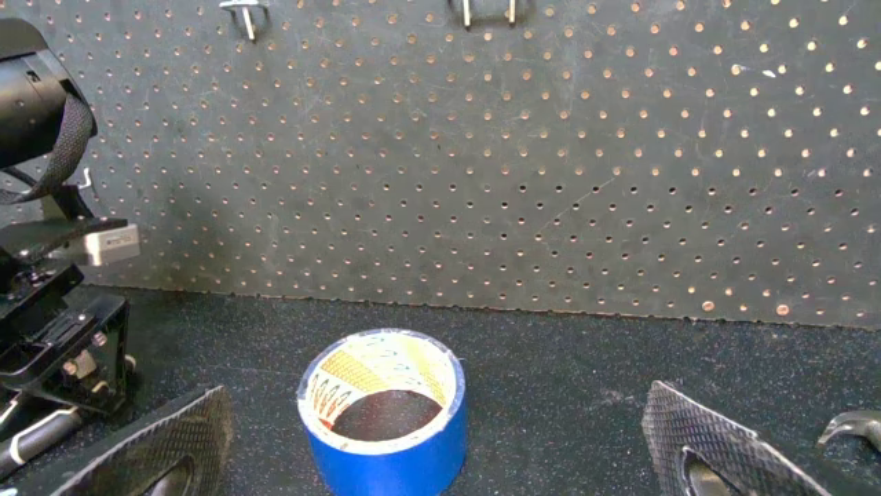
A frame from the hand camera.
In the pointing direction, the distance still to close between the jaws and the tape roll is 148 millimeters.
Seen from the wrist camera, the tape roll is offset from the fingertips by 36 millimeters to the left.
